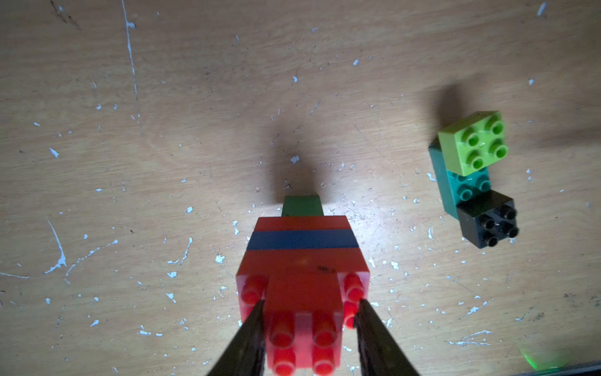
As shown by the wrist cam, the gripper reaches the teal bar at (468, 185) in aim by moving up.
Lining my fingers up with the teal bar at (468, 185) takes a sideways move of 132 mm right.
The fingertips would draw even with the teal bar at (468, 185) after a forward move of 93 mm.
